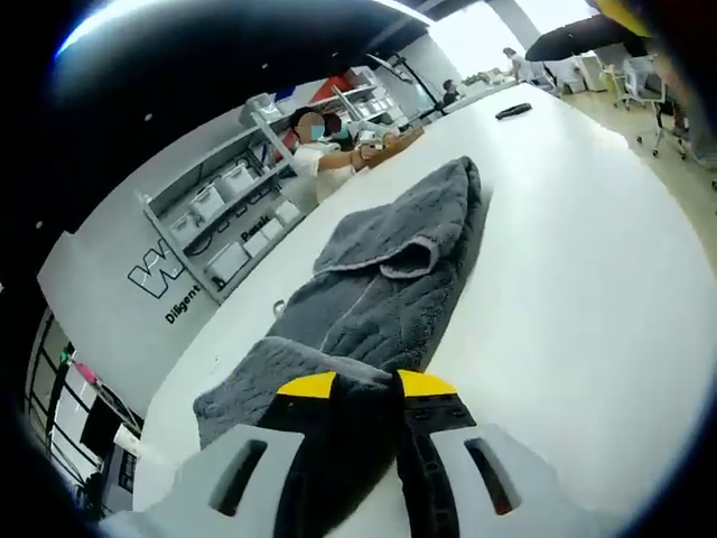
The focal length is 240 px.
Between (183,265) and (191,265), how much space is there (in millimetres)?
653

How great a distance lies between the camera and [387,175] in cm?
69.9

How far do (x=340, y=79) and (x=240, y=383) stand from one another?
5543 millimetres

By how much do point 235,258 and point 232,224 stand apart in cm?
60.7

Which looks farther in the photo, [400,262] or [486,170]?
[486,170]

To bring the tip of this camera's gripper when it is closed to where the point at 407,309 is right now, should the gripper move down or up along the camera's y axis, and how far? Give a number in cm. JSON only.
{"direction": "up", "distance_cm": 2.3}

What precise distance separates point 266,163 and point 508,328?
10.815 ft

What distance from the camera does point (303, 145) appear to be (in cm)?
143.3

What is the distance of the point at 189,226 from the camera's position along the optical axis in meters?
1.763

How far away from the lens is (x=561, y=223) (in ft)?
0.416

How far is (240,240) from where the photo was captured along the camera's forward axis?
2511 mm

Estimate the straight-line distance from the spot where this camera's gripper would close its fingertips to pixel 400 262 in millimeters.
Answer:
92

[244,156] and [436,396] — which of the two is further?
[244,156]

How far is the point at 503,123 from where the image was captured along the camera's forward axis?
1.355 ft

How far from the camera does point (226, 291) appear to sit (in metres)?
1.884

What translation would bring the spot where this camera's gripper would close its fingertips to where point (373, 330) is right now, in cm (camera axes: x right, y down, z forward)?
(1.0, -0.8, 3.4)

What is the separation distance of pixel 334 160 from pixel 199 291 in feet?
6.553

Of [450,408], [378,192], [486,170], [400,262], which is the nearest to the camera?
[450,408]

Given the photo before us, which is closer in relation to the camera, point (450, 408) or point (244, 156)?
point (450, 408)

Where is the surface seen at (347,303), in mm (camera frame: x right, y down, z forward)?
(-14, 33, 226)

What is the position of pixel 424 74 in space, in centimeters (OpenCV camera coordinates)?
(151.0, -478.0, 427.6)

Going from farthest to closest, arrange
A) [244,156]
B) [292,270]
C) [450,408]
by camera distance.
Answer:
[244,156] > [292,270] > [450,408]

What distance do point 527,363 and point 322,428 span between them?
94 mm

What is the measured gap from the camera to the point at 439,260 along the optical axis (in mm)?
160

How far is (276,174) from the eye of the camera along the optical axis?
2.707 m

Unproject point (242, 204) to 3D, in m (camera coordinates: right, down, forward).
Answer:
(-1.462, -0.773, 2.556)

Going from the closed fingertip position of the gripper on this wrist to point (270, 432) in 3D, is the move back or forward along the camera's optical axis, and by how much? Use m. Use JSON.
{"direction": "back", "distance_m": 0.066}
